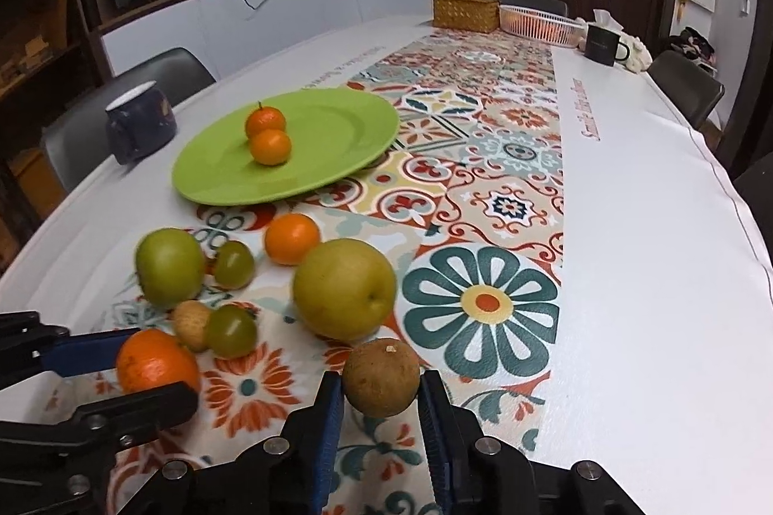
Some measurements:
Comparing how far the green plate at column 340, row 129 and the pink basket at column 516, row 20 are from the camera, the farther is the pink basket.
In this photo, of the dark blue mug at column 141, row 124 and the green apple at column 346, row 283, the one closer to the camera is the green apple.
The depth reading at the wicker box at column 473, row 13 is 0.655 m.
